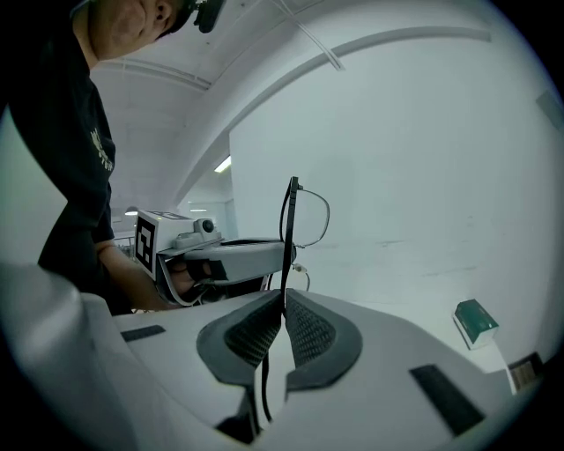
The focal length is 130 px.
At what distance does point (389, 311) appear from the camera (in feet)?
1.35

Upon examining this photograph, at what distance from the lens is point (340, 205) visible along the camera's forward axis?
0.58 metres

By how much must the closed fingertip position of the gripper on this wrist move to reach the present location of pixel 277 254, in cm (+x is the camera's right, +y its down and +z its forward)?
(0.1, -2.5, 1.7)

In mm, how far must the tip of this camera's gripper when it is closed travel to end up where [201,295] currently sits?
101

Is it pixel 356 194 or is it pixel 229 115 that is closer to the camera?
pixel 356 194

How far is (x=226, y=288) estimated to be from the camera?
14.6 cm

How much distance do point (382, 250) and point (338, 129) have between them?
596 millimetres

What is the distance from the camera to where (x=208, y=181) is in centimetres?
409.6

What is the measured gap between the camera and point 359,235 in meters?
0.54

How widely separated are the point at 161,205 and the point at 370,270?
5.44 metres

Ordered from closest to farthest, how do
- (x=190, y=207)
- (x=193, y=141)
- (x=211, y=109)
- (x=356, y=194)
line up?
(x=356, y=194)
(x=211, y=109)
(x=193, y=141)
(x=190, y=207)

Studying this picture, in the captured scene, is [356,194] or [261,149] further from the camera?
[261,149]

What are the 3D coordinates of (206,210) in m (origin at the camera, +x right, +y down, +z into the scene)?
(-2.877, -0.492, 4.583)

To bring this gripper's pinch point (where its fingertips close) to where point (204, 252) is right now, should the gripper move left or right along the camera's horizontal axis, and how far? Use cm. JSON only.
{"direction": "left", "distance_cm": 6.8}

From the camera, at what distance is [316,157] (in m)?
0.63

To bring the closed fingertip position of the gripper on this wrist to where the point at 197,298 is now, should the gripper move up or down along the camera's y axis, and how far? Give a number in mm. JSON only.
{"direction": "down", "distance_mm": 34}

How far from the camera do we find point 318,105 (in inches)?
22.81

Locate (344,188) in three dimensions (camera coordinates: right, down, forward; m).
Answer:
(0.278, -0.165, 0.566)

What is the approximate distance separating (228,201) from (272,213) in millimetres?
4484

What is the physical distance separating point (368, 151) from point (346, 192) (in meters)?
0.21

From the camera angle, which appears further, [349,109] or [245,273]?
[349,109]

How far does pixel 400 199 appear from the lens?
0.43 m

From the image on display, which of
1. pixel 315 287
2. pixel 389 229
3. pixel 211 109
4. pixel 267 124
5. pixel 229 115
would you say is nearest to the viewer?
pixel 389 229

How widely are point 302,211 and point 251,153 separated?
24.23 inches

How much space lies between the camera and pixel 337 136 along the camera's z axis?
21.81 inches

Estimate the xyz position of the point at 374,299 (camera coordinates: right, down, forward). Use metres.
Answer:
(0.423, 0.354, 0.500)

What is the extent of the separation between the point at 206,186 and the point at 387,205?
16.866 feet
